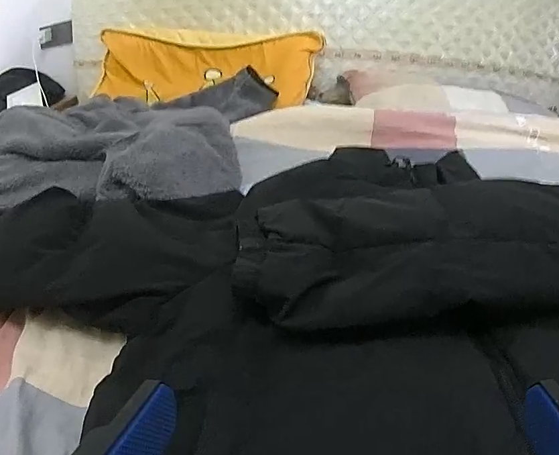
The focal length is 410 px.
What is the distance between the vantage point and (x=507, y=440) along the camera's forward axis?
0.179m

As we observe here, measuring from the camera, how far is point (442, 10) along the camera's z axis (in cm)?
104.7

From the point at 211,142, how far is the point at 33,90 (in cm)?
96.5

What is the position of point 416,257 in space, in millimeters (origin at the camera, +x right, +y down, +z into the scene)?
(105, 22, 303)

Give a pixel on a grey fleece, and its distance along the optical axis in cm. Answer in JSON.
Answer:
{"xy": [99, 151], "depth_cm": 61.9}

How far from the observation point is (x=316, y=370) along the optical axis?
0.264m

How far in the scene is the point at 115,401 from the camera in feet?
0.831

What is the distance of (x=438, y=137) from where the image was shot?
77.9cm

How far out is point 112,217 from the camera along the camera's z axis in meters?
0.419

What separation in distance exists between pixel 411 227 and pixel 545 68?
1.182 m

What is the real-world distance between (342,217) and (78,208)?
0.289 metres

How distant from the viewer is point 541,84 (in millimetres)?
1105

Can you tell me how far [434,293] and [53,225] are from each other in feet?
1.218

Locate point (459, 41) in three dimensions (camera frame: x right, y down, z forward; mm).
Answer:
(521, -580, 1082)

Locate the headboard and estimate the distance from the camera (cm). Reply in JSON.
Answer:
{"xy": [340, 3], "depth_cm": 107.0}

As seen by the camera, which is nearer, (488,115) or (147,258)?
(147,258)

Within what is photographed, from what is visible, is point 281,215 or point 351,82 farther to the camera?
point 351,82

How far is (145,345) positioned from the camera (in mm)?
317

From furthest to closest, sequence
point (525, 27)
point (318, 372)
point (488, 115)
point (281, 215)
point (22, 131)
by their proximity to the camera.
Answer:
1. point (525, 27)
2. point (488, 115)
3. point (22, 131)
4. point (281, 215)
5. point (318, 372)

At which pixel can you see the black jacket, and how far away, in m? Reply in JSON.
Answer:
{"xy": [387, 426], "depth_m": 0.207}
